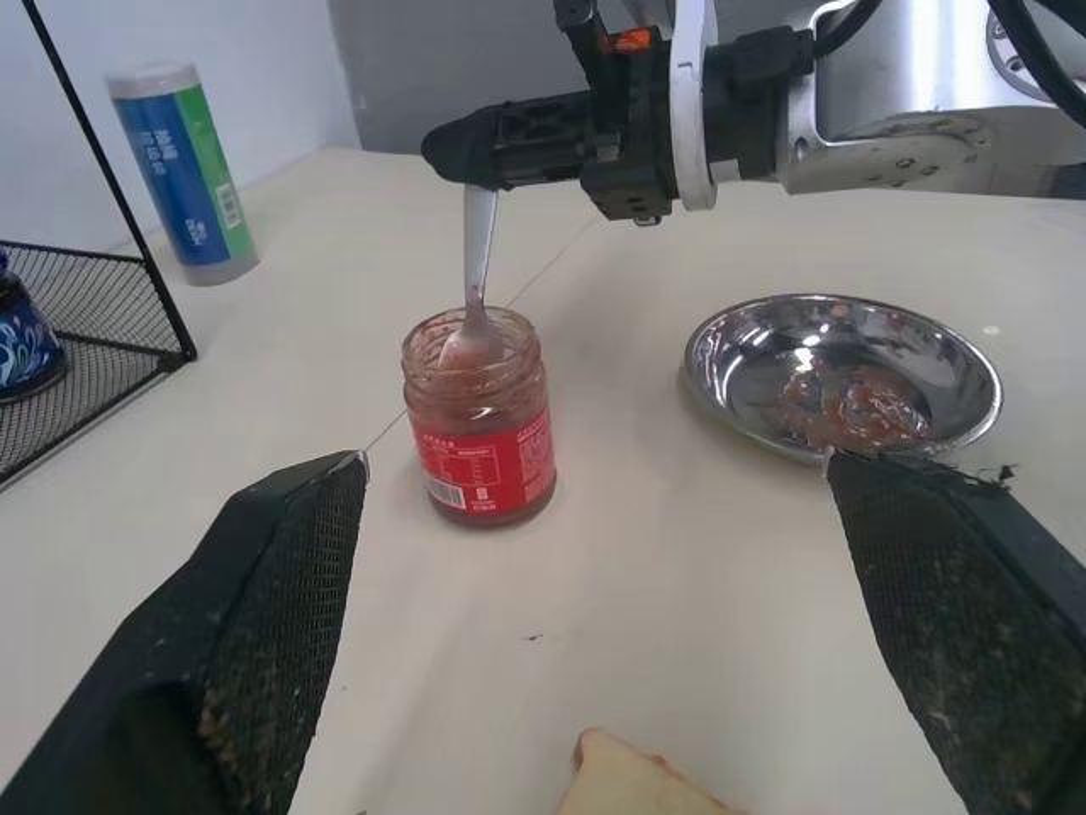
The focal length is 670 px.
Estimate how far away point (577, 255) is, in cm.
52.1
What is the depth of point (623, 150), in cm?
24.9
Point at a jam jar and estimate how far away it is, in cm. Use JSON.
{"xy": [481, 420], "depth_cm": 27.0}
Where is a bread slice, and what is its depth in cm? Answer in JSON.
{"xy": [620, 780], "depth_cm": 20.4}
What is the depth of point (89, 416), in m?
0.377
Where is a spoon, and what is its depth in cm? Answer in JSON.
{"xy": [472, 347], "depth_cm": 27.6}
